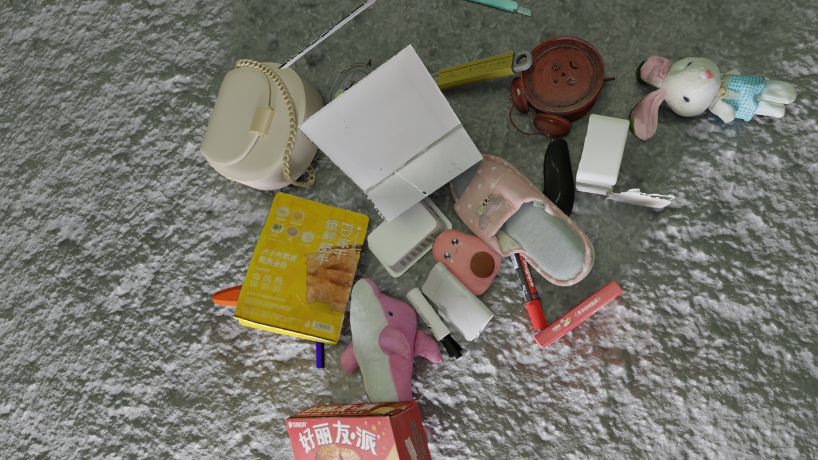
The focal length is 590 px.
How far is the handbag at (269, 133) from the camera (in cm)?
101.6
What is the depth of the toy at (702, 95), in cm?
80.6
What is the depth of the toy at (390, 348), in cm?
88.3
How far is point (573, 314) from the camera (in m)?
0.806
